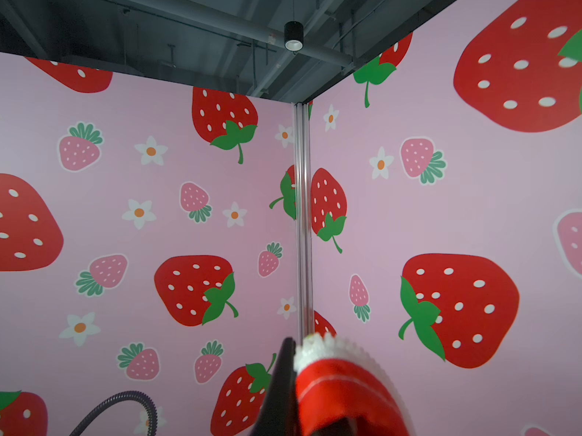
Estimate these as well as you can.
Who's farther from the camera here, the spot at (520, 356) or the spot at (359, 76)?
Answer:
spot at (359, 76)
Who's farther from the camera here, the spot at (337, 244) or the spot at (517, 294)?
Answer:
spot at (337, 244)
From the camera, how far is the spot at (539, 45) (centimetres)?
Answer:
27.7
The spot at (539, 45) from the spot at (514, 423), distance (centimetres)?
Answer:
44.6
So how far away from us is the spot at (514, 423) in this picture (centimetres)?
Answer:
31.6
